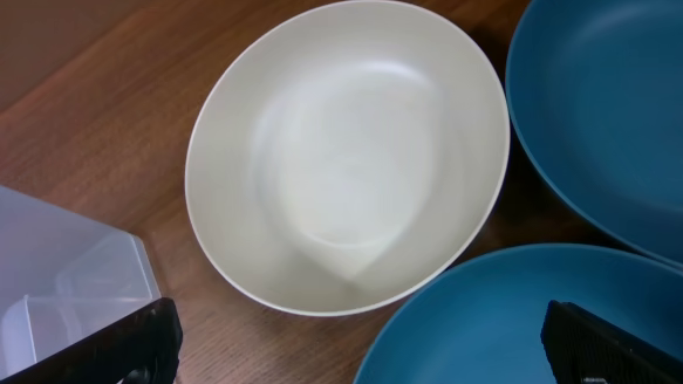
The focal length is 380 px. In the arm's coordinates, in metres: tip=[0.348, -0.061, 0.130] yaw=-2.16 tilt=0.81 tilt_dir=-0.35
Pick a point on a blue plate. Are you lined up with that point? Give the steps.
Blue plate: at (459, 342)
Going straight down, the gripper lands at: (423, 318)
Offset right in the picture ≈ 0.016 m
Offset up in the picture ≈ -0.012 m
Picture right, in the arm's axes = (cos(yaw), sin(yaw)) = (cos(-2.16), sin(-2.16)) = (-0.556, -0.831)
Picture up, in the arm's axes = (-sin(yaw), cos(yaw)) = (0.831, -0.556)
Move = offset right * picture right + offset up * picture up = 0.016 * (-0.556, -0.831) + (-0.012) * (0.831, -0.556) = (-0.019, -0.007) m
New position = tip + move = (0.348, -0.061) + (-0.019, -0.007) = (0.329, -0.068) m
Distance to move = sqrt((-0.019)^2 + (-0.007)^2) = 0.02025 m
Lined up (within 0.02 m)? 0.02025 >= 0.02, so no
